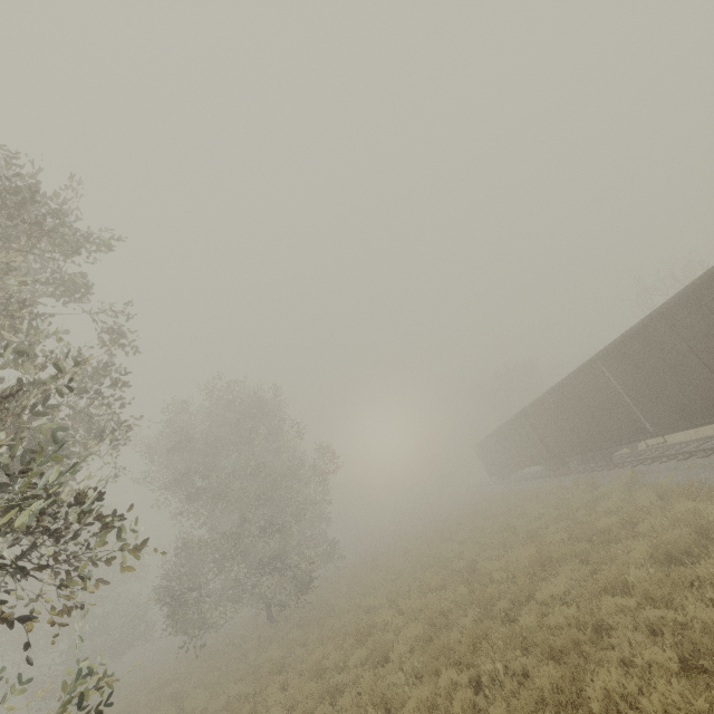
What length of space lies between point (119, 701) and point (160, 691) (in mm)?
3846

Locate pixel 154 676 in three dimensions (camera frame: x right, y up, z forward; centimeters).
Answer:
(-1276, -2014, 2250)

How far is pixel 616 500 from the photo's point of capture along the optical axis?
1267cm

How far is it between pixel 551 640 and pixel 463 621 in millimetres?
3511

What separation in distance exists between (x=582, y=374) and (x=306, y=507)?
790 inches

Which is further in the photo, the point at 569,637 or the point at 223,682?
the point at 223,682

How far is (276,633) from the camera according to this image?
18.6 m

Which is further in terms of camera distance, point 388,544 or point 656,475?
point 388,544

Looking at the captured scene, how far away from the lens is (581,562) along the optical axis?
941cm

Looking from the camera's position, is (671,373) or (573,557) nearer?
(573,557)

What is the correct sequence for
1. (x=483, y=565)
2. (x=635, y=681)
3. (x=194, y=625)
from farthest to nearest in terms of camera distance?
1. (x=194, y=625)
2. (x=483, y=565)
3. (x=635, y=681)

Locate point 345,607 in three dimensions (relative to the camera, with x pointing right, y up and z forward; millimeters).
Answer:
(-576, -12310, 17547)

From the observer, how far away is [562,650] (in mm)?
6305

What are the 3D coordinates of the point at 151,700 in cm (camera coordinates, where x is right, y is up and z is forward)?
(-952, -1587, 1652)

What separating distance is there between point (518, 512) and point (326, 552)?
18.6m

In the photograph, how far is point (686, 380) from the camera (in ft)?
37.1

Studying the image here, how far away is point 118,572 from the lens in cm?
3281

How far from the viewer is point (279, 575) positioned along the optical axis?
20.1 meters

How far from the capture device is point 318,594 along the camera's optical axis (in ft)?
83.7

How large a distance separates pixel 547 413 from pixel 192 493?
20.7 metres

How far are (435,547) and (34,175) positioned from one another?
78.3 feet

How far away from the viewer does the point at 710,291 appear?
949 cm

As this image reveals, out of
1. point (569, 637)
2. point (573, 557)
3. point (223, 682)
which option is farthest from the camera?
point (223, 682)
